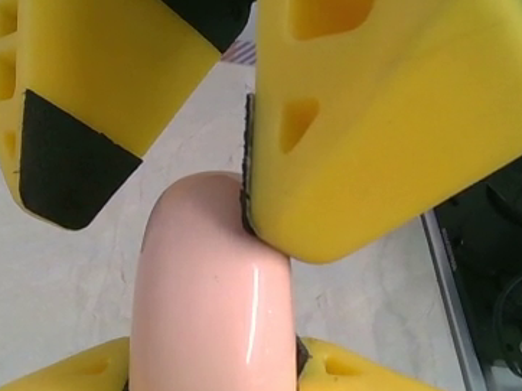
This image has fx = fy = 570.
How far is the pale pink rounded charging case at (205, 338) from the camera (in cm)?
6.5
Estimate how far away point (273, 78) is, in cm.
6.5
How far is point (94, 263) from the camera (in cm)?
42.3
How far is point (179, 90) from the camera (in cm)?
12.9
